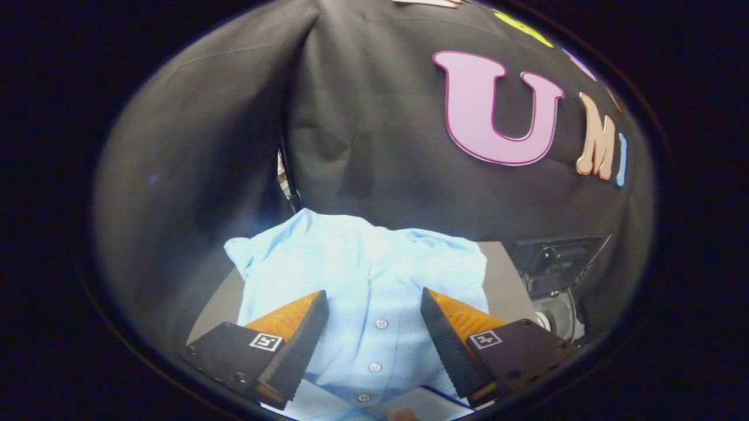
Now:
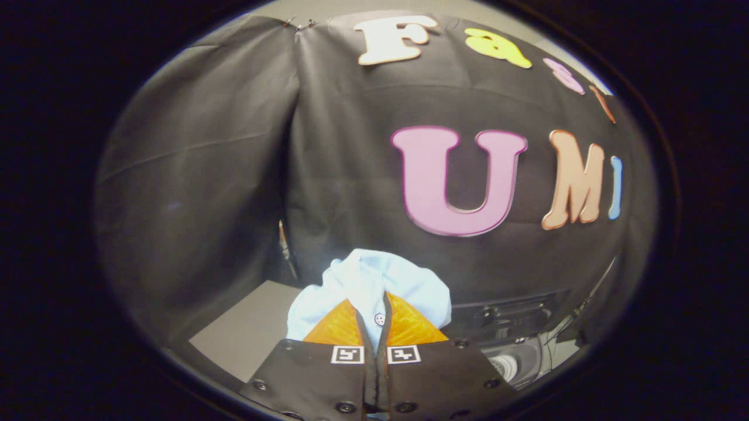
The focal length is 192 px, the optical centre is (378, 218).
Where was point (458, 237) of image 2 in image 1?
[500, 165]
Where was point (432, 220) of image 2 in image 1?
[475, 143]
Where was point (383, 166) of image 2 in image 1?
[420, 83]
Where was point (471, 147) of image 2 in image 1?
[516, 81]
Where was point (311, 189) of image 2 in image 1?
[326, 103]
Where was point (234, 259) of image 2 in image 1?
[219, 203]
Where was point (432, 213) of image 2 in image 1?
[475, 135]
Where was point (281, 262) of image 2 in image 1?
[283, 203]
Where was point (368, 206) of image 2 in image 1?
[403, 124]
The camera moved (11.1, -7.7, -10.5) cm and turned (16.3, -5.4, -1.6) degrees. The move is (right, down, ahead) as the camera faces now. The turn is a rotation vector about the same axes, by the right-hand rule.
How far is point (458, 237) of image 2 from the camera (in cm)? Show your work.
Match in image 1: (500, 165)
Lens distortion: too large to triangulate
Depth by eye ≈ 45.7 cm
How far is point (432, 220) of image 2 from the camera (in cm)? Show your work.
Match in image 1: (475, 143)
Lens distortion: too large to triangulate
Depth by eye ≈ 45.6 cm
